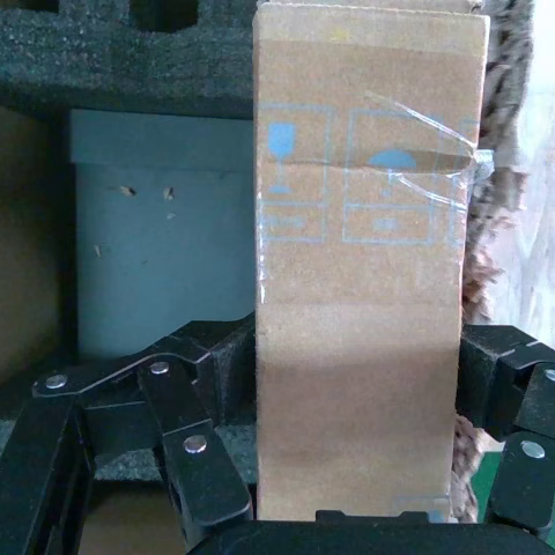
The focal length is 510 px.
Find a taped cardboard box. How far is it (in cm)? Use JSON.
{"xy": [363, 230], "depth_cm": 12.2}
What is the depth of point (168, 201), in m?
0.41
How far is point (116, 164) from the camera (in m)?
0.39
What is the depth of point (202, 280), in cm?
43.1
